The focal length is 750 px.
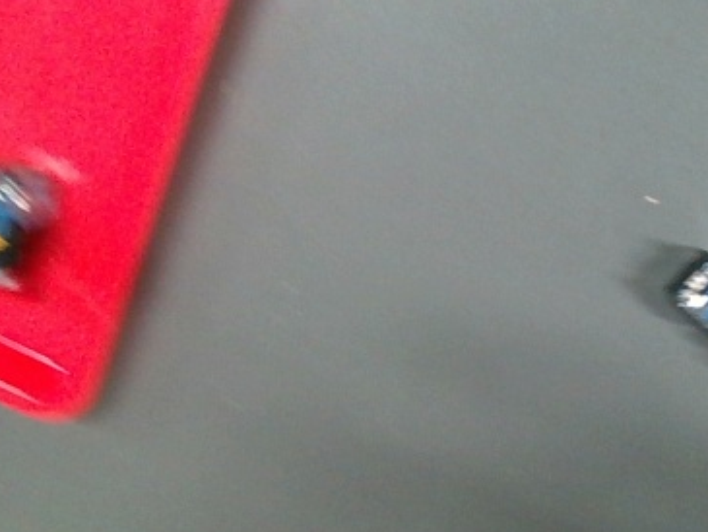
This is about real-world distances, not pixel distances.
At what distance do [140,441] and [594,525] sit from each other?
0.297 meters

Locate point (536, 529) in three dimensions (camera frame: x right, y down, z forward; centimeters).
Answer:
(11.6, 16.6, 46.0)

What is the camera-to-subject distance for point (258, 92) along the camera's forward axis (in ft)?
1.407

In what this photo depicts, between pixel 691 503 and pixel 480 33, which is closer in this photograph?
pixel 480 33

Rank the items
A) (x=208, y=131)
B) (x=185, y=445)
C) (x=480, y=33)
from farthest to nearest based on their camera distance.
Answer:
(x=185, y=445)
(x=208, y=131)
(x=480, y=33)

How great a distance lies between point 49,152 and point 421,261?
23.0cm

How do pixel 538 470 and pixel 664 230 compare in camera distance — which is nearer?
pixel 664 230

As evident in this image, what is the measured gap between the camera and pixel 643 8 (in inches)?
15.47

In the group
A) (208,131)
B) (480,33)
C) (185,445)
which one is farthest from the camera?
(185,445)

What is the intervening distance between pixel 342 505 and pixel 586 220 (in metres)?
0.233

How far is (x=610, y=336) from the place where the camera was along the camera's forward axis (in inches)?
16.88

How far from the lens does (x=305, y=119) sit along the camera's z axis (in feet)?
1.405

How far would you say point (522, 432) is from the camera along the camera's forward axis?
44.8cm

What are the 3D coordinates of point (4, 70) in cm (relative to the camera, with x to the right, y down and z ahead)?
(-20.2, -11.2, 44.9)

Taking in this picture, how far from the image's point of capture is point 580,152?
411mm

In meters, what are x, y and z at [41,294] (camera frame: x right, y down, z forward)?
(-0.197, 0.018, 0.474)

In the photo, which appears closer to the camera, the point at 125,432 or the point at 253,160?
the point at 253,160

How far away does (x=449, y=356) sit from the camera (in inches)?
17.53

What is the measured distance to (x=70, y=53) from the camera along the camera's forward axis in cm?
44.0

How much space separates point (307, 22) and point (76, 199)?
17.2 centimetres

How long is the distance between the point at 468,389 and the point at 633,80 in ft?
0.630

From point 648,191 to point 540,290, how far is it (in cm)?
7.8

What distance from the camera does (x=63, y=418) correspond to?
492 mm
